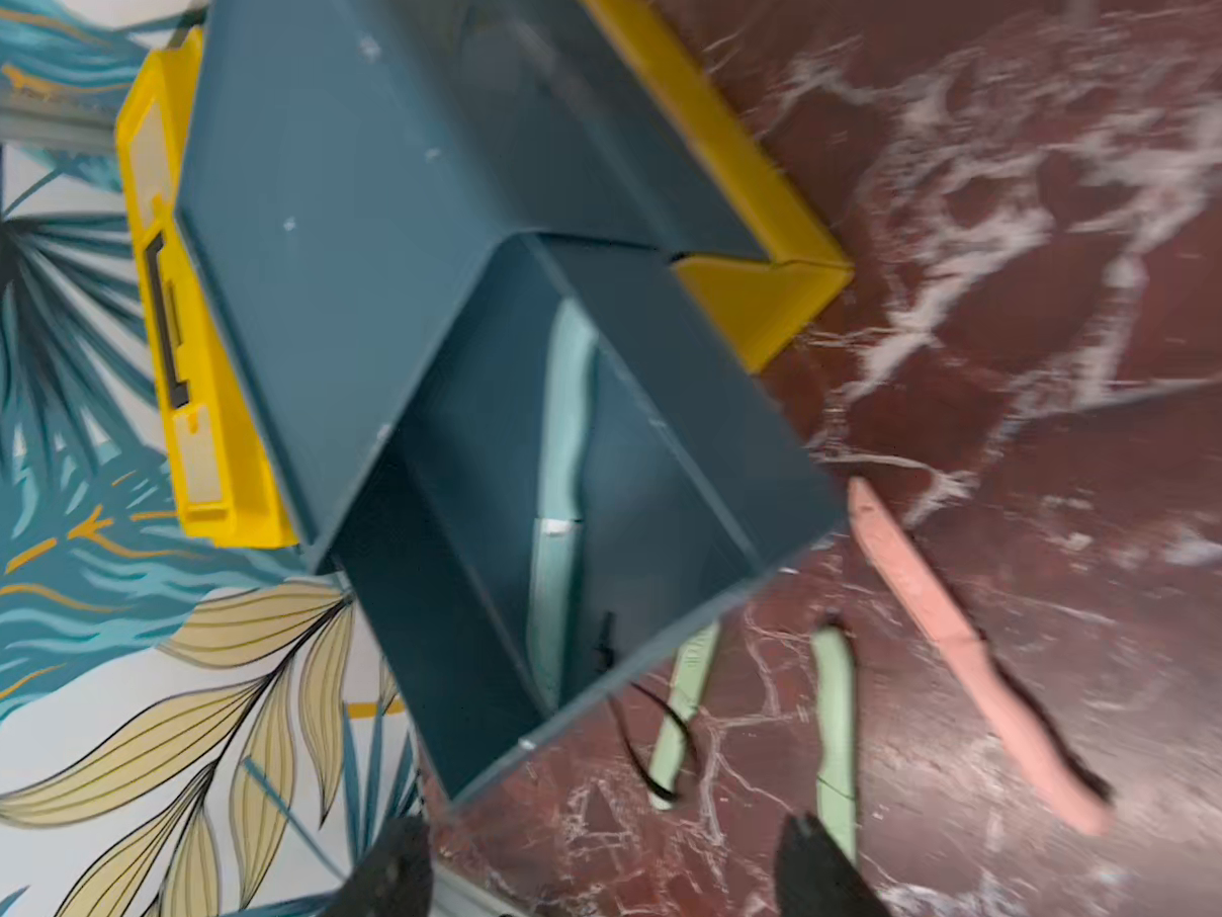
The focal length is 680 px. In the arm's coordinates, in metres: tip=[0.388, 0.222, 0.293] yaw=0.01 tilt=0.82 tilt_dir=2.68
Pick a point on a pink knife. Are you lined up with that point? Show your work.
Pink knife: at (888, 548)
Where the gripper would land if lowered vertically: (1052, 524)
Error right in the picture ≈ -0.067 m
Error up in the picture ≈ -0.020 m
Picture right, in the arm's axes = (cos(yaw), sin(yaw)) = (cos(0.01), sin(0.01)) = (1.000, 0.010)
Picture up, in the arm's axes = (-sin(yaw), cos(yaw)) = (-0.010, 1.000)
Move = error right · picture right + error up · picture up = -0.067 · (1.000, 0.010) + (-0.020) · (-0.010, 1.000) = (-0.067, -0.021) m
New position = tip + move = (0.388, 0.222) + (-0.067, -0.021) = (0.321, 0.201) m
Length of the move = √((-0.067)² + (-0.021)²) = 0.070 m
Lined up (within 0.02 m)? 0.070 ≥ 0.02, so no
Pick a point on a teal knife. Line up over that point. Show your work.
Teal knife: at (550, 548)
Where the gripper would land if lowered vertically: (1052, 524)
Error right in the picture ≈ -0.145 m
Error up in the picture ≈ -0.007 m
Picture right, in the arm's axes = (cos(yaw), sin(yaw)) = (cos(0.01), sin(0.01)) = (1.000, 0.010)
Picture up, in the arm's axes = (-sin(yaw), cos(yaw)) = (-0.010, 1.000)
Move = error right · picture right + error up · picture up = -0.145 · (1.000, 0.010) + (-0.007) · (-0.010, 1.000) = (-0.145, -0.008) m
New position = tip + move = (0.388, 0.222) + (-0.145, -0.008) = (0.243, 0.214) m
Length of the move = √((-0.145)² + (-0.008)²) = 0.145 m
Lined up before moving (within 0.02 m)? 0.145 ≥ 0.02, so no
